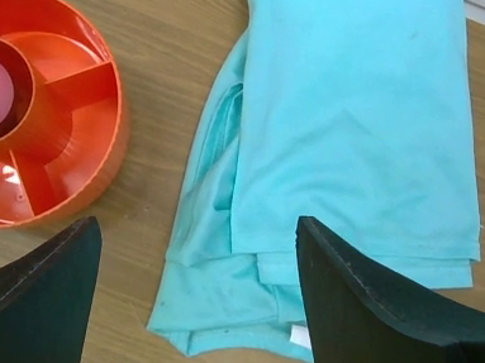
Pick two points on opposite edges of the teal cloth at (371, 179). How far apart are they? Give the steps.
Physical size ≈ 22.9 cm
Endpoints: (194, 137), (479, 206)
Size in pixels = √((479 - 194)² + (206 - 137)²) = 293 px
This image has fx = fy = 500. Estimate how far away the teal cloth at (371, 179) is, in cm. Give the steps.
Distance = focal length · physical size / size in pixels = 500 · 22.9 / 293 = 39.1 cm
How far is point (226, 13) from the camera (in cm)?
40.9
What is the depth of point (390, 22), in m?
0.394
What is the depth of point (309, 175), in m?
0.380
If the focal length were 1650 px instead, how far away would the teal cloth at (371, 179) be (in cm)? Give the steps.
Distance = focal length · physical size / size in pixels = 1650 · 22.9 / 293 = 129.0 cm
